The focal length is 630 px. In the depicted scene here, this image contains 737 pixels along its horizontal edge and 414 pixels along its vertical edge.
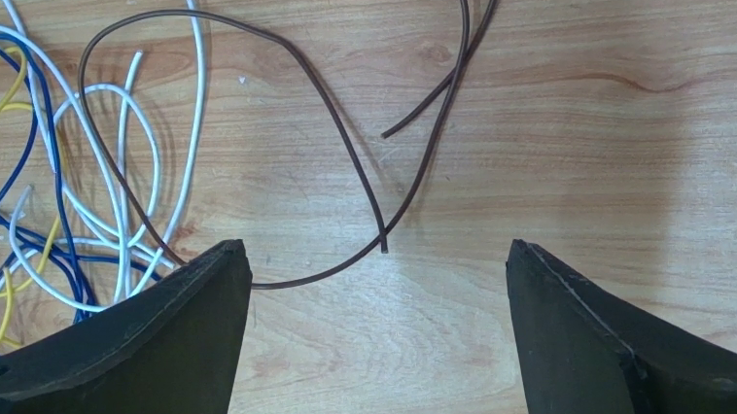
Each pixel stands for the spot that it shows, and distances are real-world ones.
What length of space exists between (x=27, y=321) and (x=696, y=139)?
24.9 centimetres

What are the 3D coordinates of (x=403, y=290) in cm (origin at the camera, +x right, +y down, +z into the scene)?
(1.1, 2.5, 19.4)

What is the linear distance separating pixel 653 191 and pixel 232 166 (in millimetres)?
128

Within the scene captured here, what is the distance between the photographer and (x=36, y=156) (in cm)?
23.8

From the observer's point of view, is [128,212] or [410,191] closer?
[410,191]

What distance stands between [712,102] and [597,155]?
0.031m

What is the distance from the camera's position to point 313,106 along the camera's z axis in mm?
194

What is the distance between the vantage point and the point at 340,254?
20.0 cm

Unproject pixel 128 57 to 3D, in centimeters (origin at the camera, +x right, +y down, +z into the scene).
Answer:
(-8.3, -5.2, 21.6)

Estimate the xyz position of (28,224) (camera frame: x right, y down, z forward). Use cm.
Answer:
(-13.2, 0.7, 24.5)

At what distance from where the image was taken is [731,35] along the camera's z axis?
0.152 m

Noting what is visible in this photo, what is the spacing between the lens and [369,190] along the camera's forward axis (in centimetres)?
18.5

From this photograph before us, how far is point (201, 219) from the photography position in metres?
0.216

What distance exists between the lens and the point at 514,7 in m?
0.168

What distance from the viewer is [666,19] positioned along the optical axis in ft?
0.512

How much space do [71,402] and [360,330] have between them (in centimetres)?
13.9

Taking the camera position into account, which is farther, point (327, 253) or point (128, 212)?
point (128, 212)

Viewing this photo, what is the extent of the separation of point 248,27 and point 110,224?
8.7cm

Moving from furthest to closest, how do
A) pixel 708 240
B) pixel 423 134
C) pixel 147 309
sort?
pixel 423 134 → pixel 708 240 → pixel 147 309

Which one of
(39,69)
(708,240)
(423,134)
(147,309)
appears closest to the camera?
(147,309)

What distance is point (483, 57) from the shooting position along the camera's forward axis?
0.570 ft

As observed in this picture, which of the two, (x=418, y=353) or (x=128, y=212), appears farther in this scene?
(x=128, y=212)

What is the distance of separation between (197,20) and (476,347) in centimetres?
13.5
